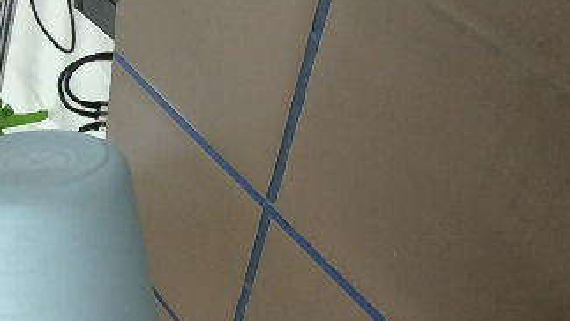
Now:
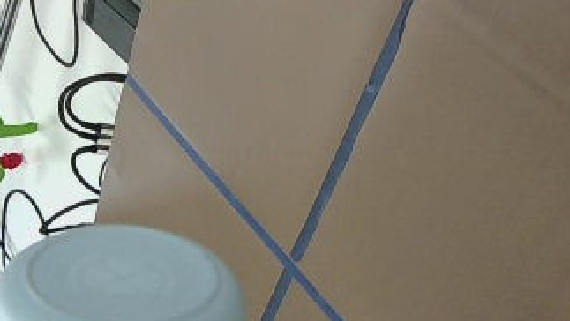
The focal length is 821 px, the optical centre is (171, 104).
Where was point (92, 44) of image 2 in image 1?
[85, 29]
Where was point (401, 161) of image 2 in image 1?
[346, 98]
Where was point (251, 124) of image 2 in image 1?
[221, 82]
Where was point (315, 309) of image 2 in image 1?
[292, 244]
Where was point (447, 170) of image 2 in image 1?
[383, 100]
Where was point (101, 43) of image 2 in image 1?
[92, 26]
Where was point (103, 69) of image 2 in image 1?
[96, 50]
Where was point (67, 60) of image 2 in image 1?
[67, 47]
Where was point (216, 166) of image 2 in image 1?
[196, 125]
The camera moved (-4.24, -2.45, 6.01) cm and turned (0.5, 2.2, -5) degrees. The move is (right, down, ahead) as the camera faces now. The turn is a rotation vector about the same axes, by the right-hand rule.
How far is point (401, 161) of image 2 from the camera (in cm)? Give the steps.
Same point in image 1: (346, 98)
Lens distortion: small
Without the rotation = (346, 98) rotated by (-0.5, -2.2, 5) degrees = (313, 119)
Disparity in x = 313 - 401 = -88 px
Pixels from centre = 313 - 171 = 142 px
Depth = (focal length * move right - pixels from centre * move ahead) / disparity = (821 * (-4.24) - 142 * 6.01) / (-88) = (-3481.04 - 853.42) / (-88) = -4334.46 / (-88) = 49.3 cm
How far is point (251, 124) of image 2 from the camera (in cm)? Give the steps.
Same point in image 1: (221, 82)
Lens distortion: small
Without the rotation = (221, 82) rotated by (-0.5, -2.2, 5) degrees = (191, 92)
Disparity in x = 191 - 251 = -60 px
Pixels from centre = 191 - 171 = 20 px
Depth = (focal length * move right - pixels from centre * move ahead) / disparity = (821 * (-4.24) - 20 * 6.01) / (-60) = (-3481.04 - 120.2) / (-60) = -3601.24 / (-60) = 60.0 cm
